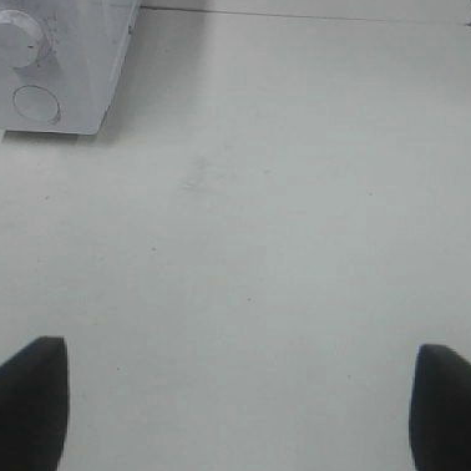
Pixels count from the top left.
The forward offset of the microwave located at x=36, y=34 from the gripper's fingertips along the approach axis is 37 cm.
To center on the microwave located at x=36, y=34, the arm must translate left.
